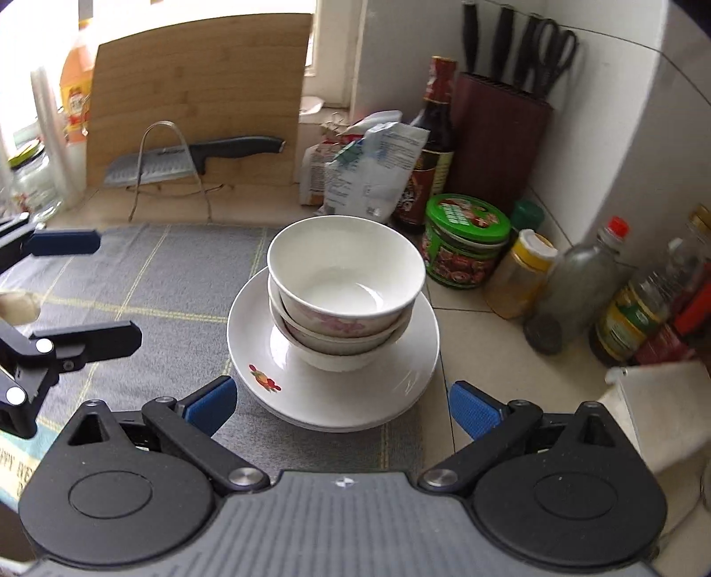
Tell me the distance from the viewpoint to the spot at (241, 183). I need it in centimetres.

Roughly 41.3 centimetres from the viewpoint.

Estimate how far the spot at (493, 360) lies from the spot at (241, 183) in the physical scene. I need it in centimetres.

roughly 38.2 centimetres

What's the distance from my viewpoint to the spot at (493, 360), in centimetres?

Maybe 32.2 centimetres.

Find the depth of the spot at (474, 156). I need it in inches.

Somewhere near 14.4 inches.

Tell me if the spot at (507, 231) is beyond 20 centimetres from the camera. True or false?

True

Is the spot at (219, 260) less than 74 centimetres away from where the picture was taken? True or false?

True

